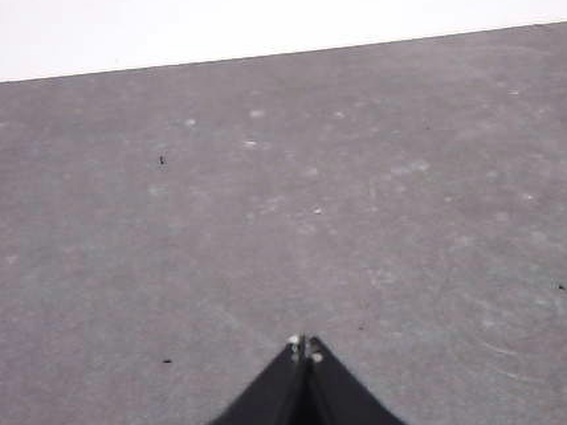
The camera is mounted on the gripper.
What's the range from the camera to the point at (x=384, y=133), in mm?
553mm
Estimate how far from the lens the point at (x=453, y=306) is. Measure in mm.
332mm
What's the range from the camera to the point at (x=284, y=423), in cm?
9.6cm
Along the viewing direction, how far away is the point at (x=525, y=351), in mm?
298mm
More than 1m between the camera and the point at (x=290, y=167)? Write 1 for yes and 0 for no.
0
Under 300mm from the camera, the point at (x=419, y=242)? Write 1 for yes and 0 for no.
0
